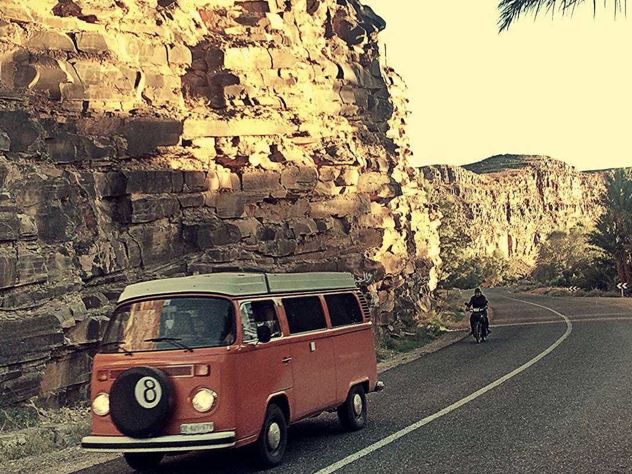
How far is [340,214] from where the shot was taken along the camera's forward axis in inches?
1094

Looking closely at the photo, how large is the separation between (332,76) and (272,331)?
843 inches

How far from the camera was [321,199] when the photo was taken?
88.6 feet

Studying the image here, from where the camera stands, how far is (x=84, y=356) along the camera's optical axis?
644 inches

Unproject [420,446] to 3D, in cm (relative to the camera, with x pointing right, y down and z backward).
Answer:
(122, 245, -971)

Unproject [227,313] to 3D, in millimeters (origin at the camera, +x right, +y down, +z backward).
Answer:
(-953, 824, -9094)

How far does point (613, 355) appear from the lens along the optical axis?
61.6 feet

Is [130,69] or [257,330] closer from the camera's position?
[257,330]

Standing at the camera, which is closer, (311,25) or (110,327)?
(110,327)

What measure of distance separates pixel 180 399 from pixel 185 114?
601 inches

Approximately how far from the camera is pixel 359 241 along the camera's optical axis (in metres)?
28.3

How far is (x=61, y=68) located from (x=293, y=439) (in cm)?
1146

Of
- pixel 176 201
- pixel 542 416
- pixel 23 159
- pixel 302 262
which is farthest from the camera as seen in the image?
pixel 302 262

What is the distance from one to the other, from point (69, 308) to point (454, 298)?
43.0 m

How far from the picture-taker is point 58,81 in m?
18.7

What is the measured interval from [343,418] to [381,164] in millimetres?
20988

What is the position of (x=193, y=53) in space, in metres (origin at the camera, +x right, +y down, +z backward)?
(-3.49, -5.25, -24.24)

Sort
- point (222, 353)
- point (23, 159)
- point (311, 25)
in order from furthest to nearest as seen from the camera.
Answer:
point (311, 25) > point (23, 159) > point (222, 353)

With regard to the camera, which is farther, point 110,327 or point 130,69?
point 130,69

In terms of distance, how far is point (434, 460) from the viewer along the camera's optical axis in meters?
8.87

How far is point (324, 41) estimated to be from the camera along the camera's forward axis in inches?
1202

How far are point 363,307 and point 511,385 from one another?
3597 millimetres

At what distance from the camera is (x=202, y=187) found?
2205 cm
